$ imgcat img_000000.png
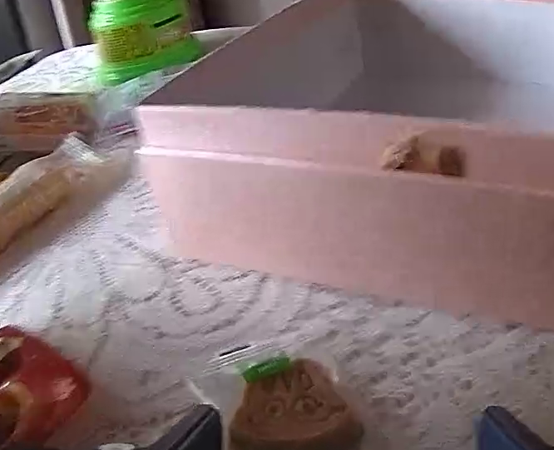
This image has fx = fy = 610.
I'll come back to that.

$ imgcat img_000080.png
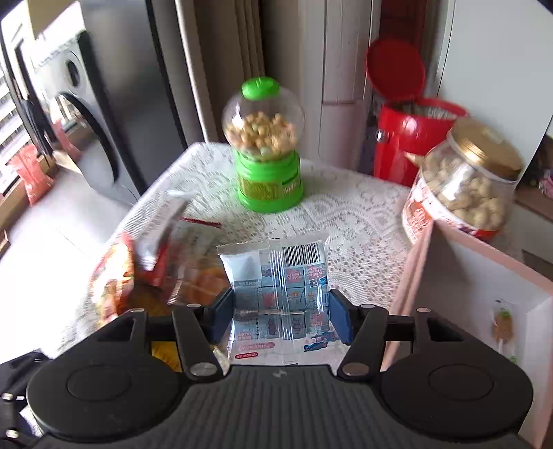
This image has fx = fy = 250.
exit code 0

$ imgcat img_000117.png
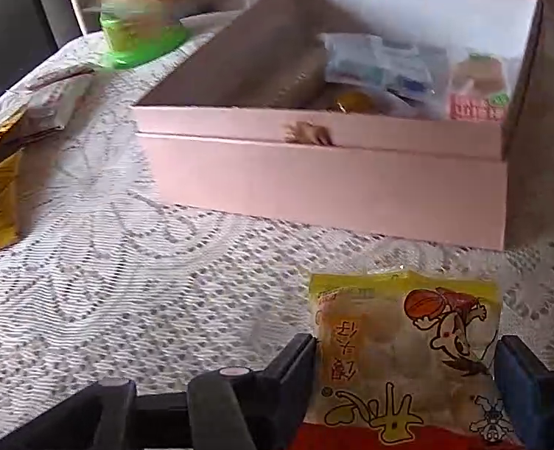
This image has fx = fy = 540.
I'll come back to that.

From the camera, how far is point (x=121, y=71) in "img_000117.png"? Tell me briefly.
It's roughly 51.0cm from the lens.
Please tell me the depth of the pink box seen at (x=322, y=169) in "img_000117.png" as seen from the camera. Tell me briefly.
I'd say 24.8cm.
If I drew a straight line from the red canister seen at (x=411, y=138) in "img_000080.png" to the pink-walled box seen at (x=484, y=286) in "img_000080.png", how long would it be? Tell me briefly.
About 38.6cm.
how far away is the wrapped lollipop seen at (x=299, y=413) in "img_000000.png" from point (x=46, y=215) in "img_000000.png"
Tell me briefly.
roughly 19.6cm
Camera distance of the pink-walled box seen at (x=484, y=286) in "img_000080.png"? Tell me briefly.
The depth is 22.0cm.
